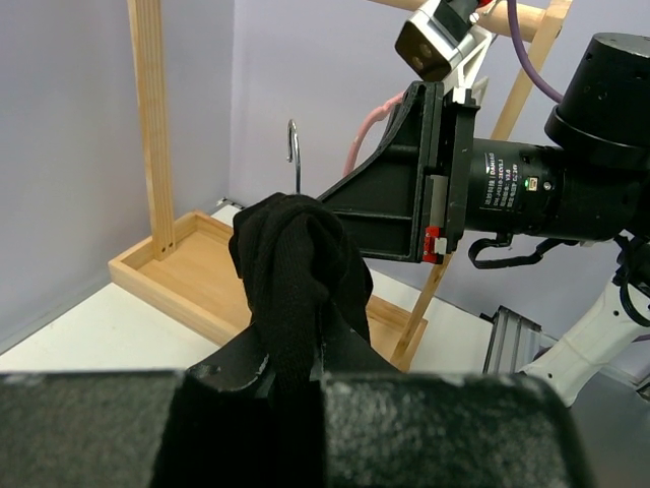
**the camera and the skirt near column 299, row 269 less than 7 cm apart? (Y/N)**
N

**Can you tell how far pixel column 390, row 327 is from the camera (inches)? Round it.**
31 in

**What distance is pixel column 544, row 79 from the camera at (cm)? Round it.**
65 cm

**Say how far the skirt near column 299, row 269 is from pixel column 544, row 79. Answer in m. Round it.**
0.72 m

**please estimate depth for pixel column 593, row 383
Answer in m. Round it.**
0.78 m

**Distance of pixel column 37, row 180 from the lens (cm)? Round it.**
59 cm

